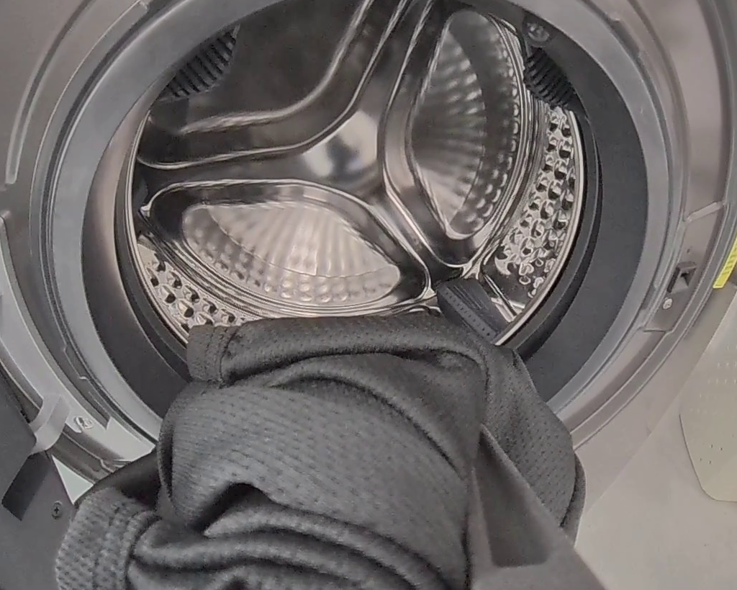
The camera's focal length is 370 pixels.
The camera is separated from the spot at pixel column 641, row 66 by 11 cm.
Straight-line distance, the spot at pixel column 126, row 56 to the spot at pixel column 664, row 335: 34 cm.
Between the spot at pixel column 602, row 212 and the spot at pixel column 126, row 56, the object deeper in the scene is the spot at pixel column 602, row 212.
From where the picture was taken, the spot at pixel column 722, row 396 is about 45 cm away.
